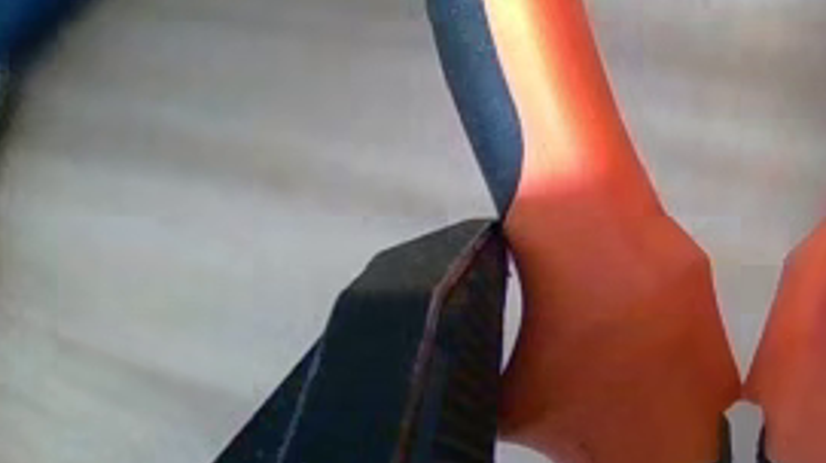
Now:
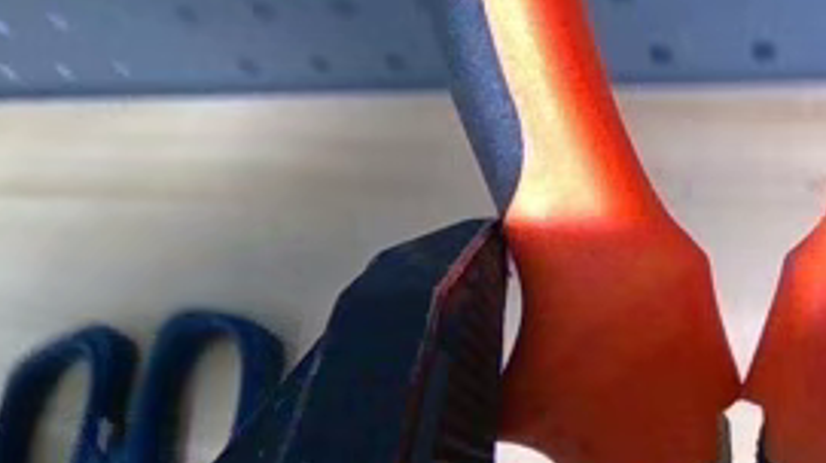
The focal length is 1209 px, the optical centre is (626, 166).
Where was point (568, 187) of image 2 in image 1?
moved
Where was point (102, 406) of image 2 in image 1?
out of view
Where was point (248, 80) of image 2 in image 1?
out of view
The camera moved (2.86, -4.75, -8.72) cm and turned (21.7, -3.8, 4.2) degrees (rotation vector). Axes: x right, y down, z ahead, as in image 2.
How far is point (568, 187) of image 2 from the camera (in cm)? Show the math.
Same point in image 1: it moved, so can't triangulate
Estimated depth ≈ 9.2 cm
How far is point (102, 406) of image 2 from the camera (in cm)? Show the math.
Same point in image 1: out of view, so can't triangulate
Estimated depth ≈ 29.6 cm
